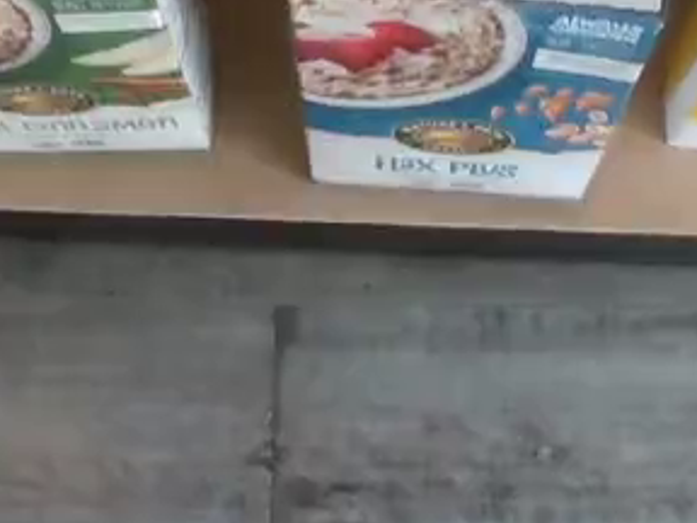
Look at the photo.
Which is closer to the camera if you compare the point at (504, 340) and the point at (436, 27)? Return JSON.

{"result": "point at (436, 27)"}

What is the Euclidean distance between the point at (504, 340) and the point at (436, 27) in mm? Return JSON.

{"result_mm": 268}

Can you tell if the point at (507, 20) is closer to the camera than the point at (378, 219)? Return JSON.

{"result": true}

